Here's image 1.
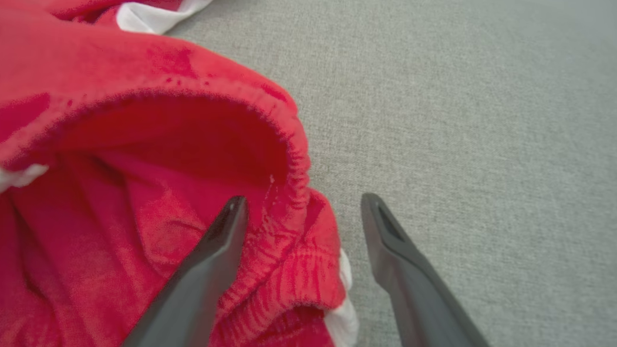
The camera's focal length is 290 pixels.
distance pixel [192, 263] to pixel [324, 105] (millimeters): 109
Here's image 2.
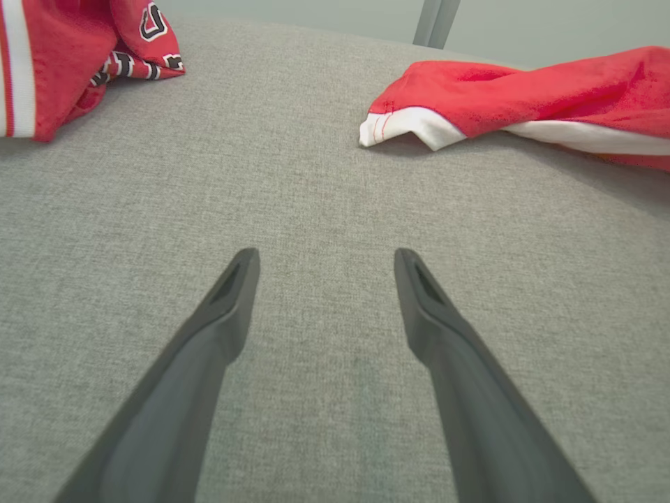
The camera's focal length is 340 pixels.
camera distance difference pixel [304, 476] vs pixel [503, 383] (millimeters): 51
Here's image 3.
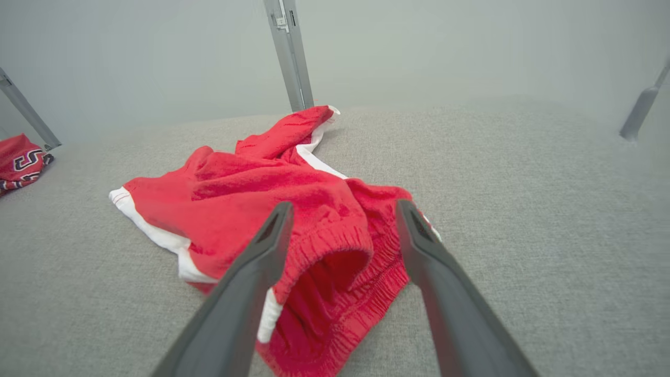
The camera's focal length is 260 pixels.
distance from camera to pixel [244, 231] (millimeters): 182
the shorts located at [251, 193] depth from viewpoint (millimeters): 202
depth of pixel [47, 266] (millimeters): 243
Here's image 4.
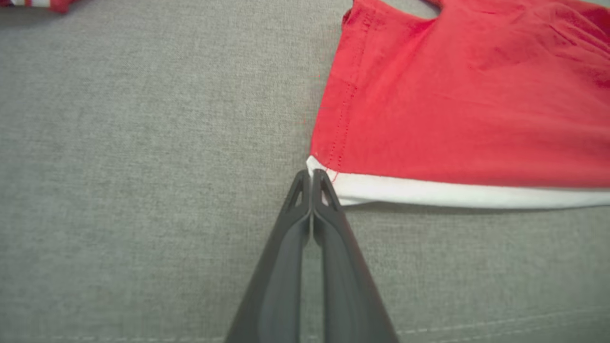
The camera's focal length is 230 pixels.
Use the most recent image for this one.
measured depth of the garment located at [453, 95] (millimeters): 152
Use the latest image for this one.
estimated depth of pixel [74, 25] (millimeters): 144
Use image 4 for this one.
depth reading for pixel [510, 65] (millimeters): 176
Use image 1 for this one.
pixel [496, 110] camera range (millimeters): 174
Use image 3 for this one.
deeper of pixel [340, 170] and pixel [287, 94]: pixel [287, 94]
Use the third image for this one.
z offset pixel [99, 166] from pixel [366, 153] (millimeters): 80
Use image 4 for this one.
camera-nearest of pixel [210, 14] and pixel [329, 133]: pixel [329, 133]
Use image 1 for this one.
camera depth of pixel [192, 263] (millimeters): 73
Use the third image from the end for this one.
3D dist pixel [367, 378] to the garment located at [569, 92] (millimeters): 239
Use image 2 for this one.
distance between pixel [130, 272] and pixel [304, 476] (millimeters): 106
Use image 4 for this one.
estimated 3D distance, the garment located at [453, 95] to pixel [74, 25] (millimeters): 256
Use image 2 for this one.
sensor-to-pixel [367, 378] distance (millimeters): 136
